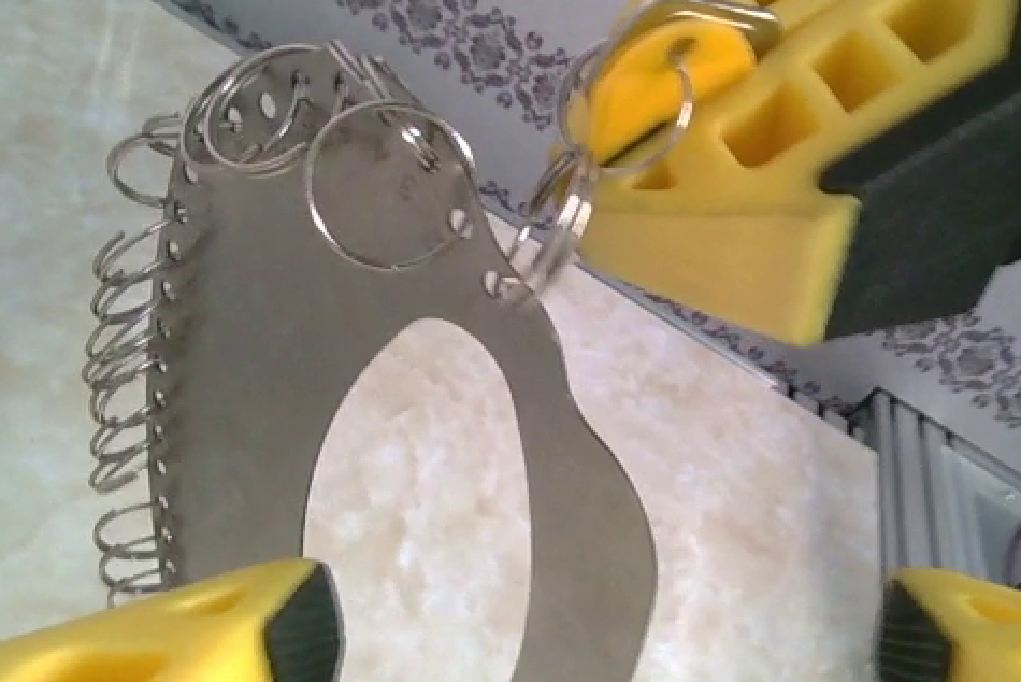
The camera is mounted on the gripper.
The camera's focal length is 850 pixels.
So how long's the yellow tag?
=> 0.024 m
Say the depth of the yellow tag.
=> 0.105 m
